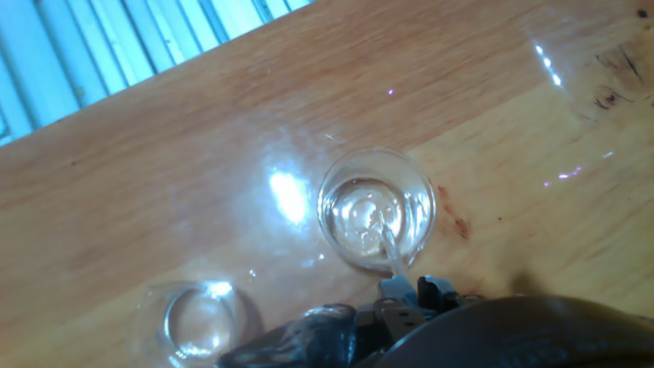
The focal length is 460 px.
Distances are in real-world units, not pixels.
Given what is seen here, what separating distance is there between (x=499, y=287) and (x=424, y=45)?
0.23m

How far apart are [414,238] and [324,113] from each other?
0.452 ft

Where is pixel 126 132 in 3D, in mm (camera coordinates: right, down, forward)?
(-185, -49, 413)

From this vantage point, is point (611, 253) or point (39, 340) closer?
point (39, 340)

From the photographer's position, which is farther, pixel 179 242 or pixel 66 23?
pixel 66 23

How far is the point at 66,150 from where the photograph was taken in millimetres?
409

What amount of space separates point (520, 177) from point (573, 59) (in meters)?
0.12

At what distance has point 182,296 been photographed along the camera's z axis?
0.39 m

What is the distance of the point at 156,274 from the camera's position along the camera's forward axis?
0.40 m

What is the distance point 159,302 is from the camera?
39.3cm

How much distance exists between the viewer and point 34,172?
40.6cm

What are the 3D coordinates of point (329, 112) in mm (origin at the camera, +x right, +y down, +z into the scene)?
(-4, -67, 420)

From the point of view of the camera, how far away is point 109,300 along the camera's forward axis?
0.39 metres

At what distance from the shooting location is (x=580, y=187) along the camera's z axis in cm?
41.7

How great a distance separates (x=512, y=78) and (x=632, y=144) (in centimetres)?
12.4

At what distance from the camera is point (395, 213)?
40.9 centimetres

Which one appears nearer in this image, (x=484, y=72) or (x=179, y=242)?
(x=179, y=242)

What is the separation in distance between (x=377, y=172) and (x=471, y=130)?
0.311ft

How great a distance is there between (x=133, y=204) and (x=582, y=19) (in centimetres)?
44.6

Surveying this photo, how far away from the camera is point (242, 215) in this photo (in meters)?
0.41

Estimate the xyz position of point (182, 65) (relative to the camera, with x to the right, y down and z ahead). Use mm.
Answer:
(-138, -110, 423)
